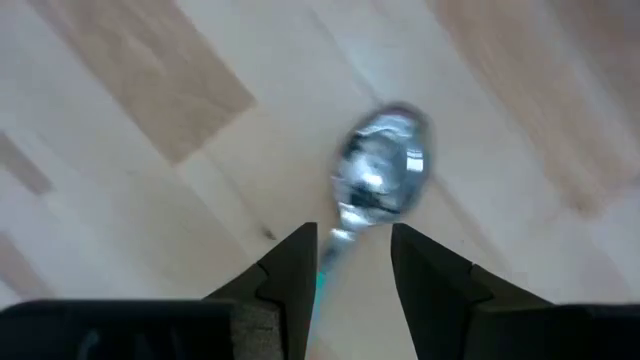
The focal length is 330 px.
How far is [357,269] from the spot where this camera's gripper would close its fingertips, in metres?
0.050

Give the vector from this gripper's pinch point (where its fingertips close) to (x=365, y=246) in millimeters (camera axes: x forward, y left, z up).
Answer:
(44, -9, -11)

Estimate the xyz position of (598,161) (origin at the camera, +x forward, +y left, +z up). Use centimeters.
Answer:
(15.9, -13.6, 1.1)

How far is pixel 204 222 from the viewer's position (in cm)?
14.7

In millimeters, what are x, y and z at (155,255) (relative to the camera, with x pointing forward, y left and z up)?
(146, 77, -33)

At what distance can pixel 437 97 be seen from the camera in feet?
0.495

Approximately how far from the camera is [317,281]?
0.152 m

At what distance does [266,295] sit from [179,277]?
10.5 centimetres

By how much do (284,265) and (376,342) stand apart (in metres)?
0.108

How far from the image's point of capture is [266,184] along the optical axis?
0.148m

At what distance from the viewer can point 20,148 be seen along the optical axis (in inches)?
5.47

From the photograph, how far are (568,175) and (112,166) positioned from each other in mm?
215

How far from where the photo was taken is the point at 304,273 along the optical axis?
0.263ft

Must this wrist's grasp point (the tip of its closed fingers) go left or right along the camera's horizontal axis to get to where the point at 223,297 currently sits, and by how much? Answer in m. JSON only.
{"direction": "left", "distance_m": 0.029}

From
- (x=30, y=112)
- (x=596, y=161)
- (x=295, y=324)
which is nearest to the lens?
(x=295, y=324)

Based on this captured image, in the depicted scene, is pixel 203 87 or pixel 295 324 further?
pixel 203 87

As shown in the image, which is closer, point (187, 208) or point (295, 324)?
point (295, 324)

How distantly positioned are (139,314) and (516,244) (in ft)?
0.558

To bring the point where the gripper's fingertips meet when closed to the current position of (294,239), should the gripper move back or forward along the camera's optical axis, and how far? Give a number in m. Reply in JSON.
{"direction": "back", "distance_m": 0.019}

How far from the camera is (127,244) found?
145 mm

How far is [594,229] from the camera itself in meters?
0.161

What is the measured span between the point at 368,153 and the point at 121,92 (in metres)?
0.112

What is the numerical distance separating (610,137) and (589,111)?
0.017m

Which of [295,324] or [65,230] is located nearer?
[295,324]

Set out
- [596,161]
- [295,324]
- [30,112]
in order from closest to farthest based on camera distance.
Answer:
1. [295,324]
2. [30,112]
3. [596,161]

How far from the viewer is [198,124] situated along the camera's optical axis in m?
0.144

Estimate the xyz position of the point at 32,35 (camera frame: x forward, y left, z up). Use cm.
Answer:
(13.6, 12.4, 6.3)
